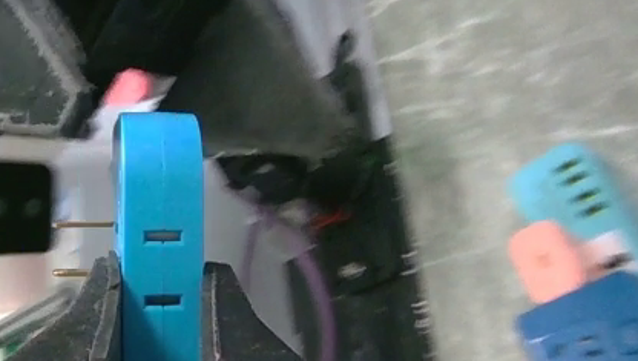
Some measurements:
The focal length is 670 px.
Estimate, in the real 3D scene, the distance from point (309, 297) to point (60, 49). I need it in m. Around 0.449 metres
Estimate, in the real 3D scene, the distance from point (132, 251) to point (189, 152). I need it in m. Around 0.023 metres
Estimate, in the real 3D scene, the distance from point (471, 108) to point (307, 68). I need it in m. Around 0.318 metres
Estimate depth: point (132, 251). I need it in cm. Around 12.6 centimetres
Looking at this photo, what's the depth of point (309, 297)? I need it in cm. Around 56.6 centimetres
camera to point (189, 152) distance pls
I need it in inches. Around 5.2 inches
